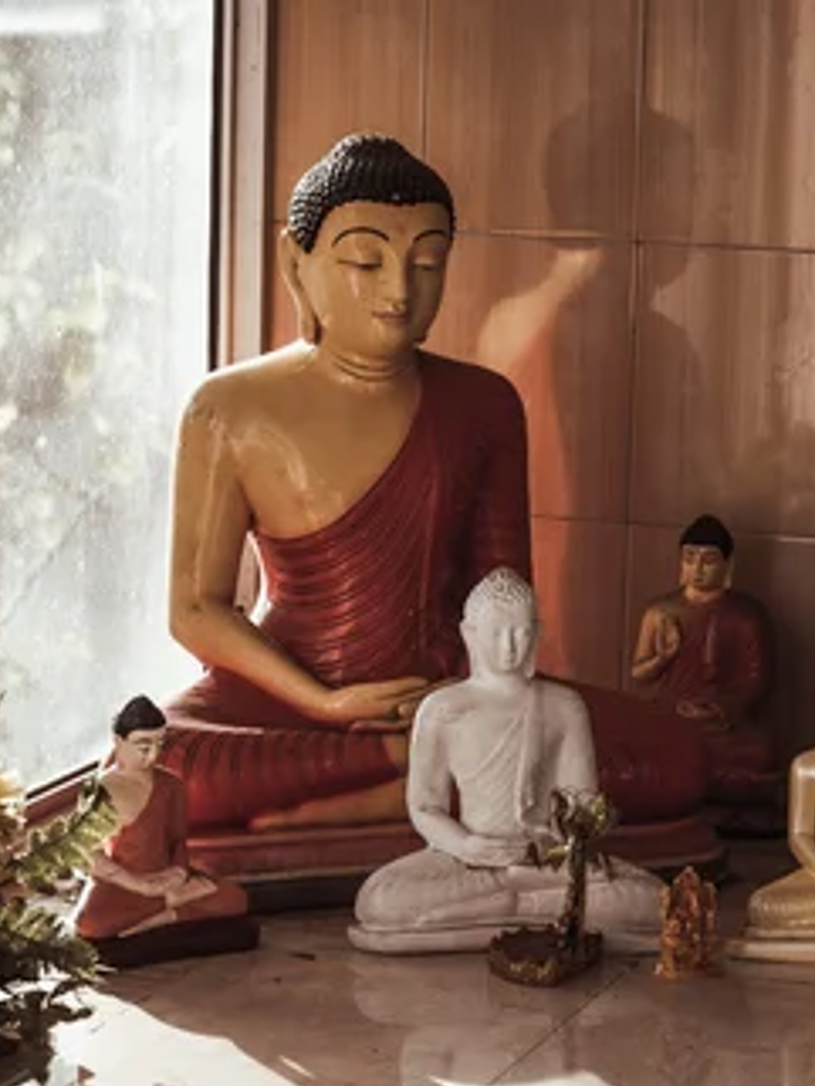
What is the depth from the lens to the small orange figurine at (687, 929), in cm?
580.9
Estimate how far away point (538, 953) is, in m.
5.781
